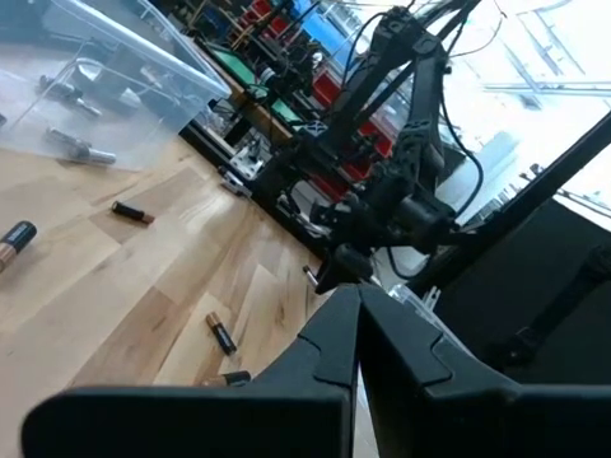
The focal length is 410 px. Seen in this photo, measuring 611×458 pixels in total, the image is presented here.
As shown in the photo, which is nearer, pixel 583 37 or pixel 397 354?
pixel 397 354

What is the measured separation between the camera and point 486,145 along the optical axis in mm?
4768

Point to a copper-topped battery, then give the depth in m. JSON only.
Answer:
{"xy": [9, 248], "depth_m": 0.282}

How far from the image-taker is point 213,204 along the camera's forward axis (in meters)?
0.64

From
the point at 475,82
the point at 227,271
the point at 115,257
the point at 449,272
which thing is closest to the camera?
the point at 115,257

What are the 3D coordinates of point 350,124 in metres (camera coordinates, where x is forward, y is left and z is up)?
(0.745, -0.082, 0.190)

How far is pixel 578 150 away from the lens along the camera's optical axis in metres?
0.73

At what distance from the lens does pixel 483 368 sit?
2.39 inches

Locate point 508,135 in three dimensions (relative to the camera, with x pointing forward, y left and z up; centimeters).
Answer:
(470.6, -237.3, 109.5)

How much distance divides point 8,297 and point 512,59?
573.8 cm

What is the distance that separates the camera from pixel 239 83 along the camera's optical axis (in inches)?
78.11

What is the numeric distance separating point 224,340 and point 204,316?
1.36 inches

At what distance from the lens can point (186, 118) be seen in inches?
19.00

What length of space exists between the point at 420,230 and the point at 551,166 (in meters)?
0.38

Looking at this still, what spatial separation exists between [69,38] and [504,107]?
5.57m

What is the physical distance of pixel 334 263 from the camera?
0.60m

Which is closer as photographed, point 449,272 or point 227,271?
point 227,271

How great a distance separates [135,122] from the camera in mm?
439
